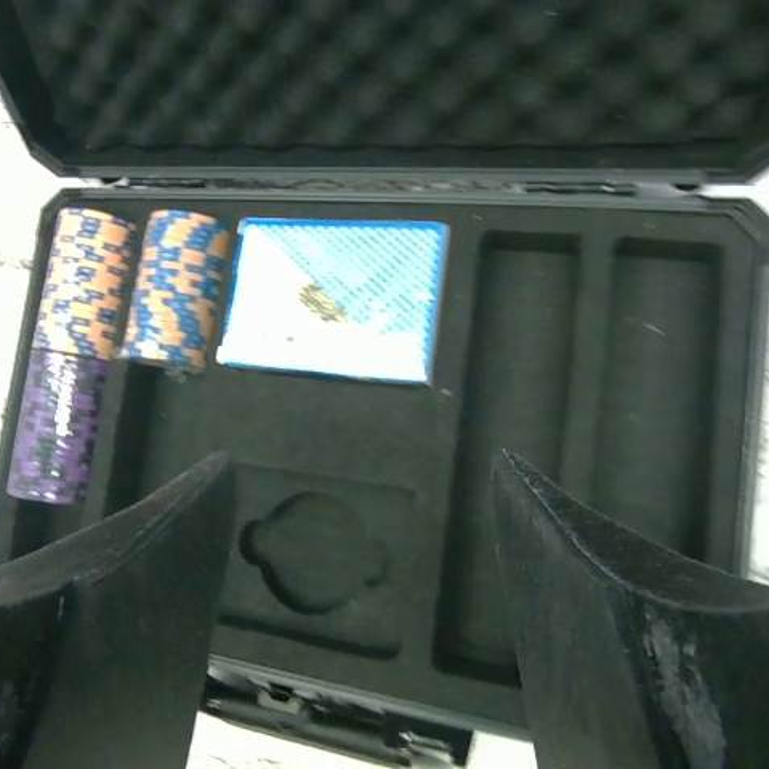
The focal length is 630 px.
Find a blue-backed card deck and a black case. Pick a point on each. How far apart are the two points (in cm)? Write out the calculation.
Blue-backed card deck: at (330, 297), depth ≈ 25.7 cm
Black case: at (563, 128), depth ≈ 24.9 cm
Gap in the image plane ≈ 11.4 cm
Depth gap = 25.7 − 24.9 = 0.8 cm
Straight-line distance = √(gap in the image plane² + depth gap²) = √(11.4² + 0.8²) = 11.4 cm
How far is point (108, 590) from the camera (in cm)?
8.2
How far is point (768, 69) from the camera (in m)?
0.214
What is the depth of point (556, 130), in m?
0.251
